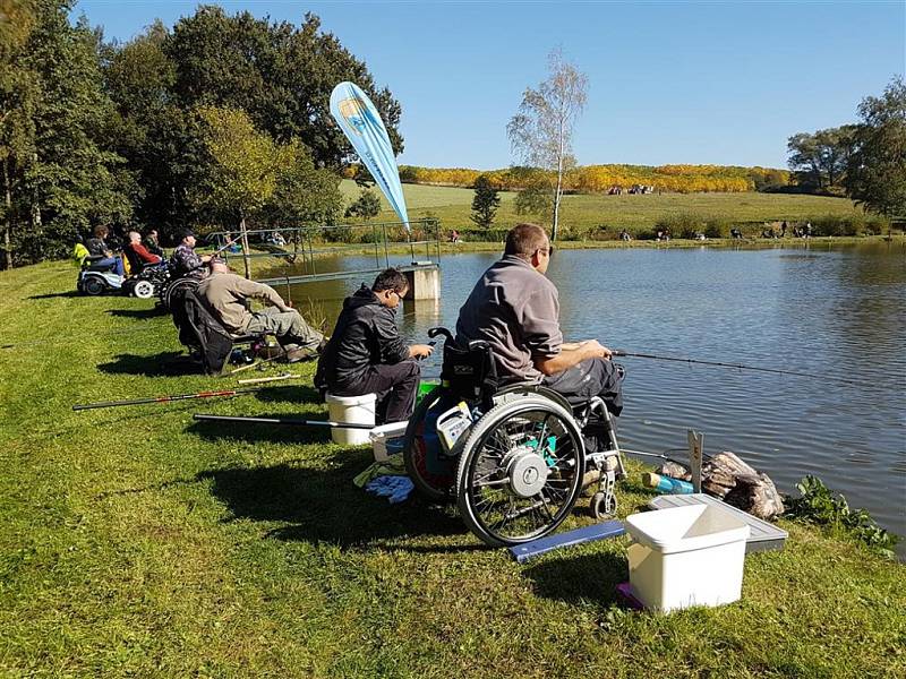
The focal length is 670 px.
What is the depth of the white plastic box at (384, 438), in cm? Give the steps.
Opposite edges: (386, 424), (386, 461)
Actual span ~ 25.8 cm
Span in the image = 461 - 424 = 37 px
Distance = focal length * actual span / span in the image = 670 * 25.8 / 37 = 467.2 cm
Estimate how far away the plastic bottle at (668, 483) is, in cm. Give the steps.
Opposite edges: (642, 479), (694, 491)
Actual span ~ 37.6 cm
Span in the image = sqrt((694 - 642)**2 + (491 - 479)**2) = 53 px
Distance = focal length * actual span / span in the image = 670 * 37.6 / 53 = 475.3 cm
